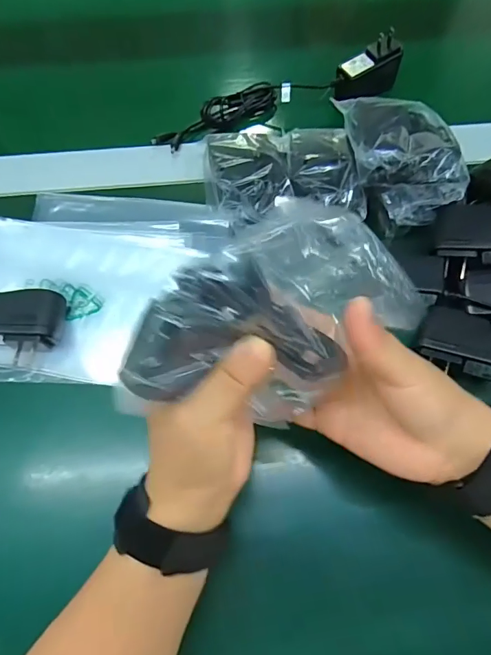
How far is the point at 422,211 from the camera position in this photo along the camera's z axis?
36.4 centimetres

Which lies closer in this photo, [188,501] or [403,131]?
[188,501]

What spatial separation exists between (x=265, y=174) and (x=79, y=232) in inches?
7.15

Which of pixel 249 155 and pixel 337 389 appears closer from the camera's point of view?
pixel 337 389

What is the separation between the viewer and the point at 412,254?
1.181 feet

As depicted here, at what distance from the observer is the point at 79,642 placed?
9.32 inches

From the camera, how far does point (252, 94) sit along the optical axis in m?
0.467

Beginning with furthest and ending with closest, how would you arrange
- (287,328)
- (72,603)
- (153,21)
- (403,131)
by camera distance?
(153,21), (403,131), (72,603), (287,328)

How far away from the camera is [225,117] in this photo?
1.495 feet

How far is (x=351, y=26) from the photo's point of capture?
125.9 cm

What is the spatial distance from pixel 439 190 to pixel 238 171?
17.0 cm

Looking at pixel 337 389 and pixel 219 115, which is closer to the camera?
pixel 337 389

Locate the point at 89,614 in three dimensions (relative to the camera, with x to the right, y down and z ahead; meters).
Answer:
(-0.088, 0.162, 0.241)

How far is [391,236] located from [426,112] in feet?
0.368

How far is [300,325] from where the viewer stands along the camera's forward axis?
0.201m

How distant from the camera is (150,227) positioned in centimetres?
40.4

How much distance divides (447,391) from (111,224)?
1.067 ft

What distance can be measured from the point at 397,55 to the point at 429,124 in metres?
0.139

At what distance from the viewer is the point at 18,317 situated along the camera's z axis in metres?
0.336

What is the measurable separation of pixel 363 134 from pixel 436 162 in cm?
6.8

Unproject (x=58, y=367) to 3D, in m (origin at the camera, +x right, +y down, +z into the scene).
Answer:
(-0.154, 0.033, 0.351)

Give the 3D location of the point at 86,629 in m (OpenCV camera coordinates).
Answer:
(-0.089, 0.169, 0.240)

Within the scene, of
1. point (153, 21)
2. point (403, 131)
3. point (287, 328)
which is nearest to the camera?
point (287, 328)
